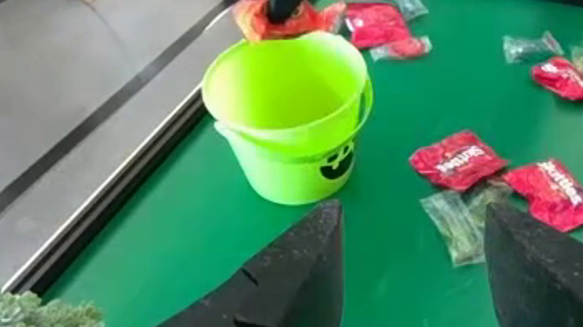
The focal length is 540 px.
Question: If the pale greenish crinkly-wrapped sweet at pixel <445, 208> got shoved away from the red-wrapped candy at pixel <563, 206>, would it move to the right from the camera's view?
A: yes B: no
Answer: B

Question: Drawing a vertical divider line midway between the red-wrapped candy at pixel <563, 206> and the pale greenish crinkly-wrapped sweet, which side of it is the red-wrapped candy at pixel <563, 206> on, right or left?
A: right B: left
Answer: A

